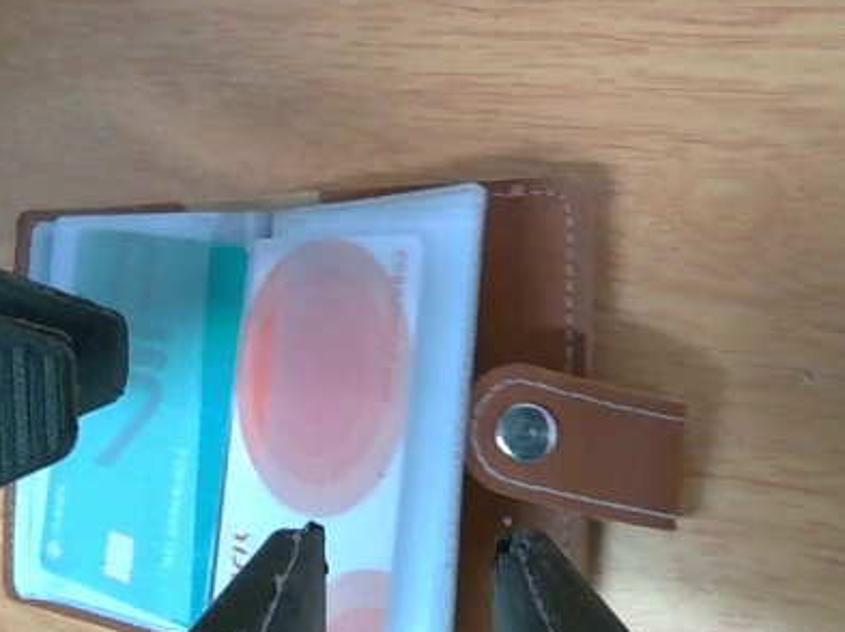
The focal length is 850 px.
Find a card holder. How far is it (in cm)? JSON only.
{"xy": [607, 441], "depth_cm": 13.9}
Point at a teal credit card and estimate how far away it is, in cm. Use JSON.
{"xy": [134, 501], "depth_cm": 19.3}
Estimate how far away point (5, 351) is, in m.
0.103
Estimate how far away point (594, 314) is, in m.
0.157
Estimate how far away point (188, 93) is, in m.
0.209
